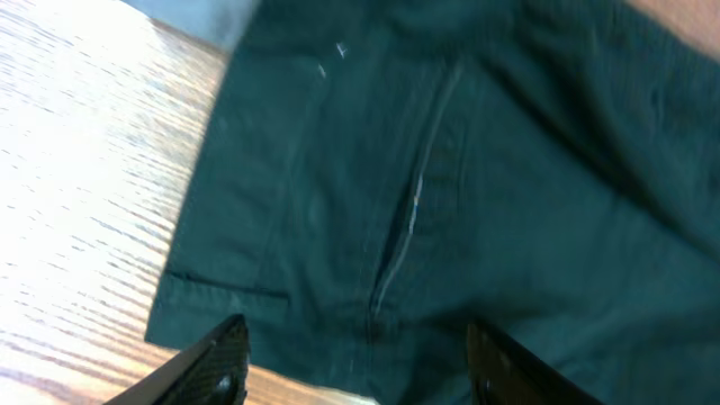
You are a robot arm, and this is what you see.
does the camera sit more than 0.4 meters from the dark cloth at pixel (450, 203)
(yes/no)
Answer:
No.
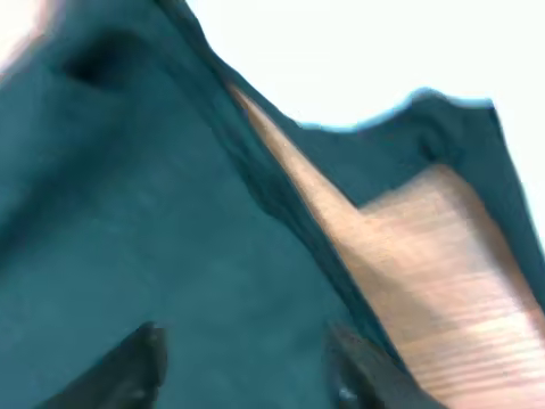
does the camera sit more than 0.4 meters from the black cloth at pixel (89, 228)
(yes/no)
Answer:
No.
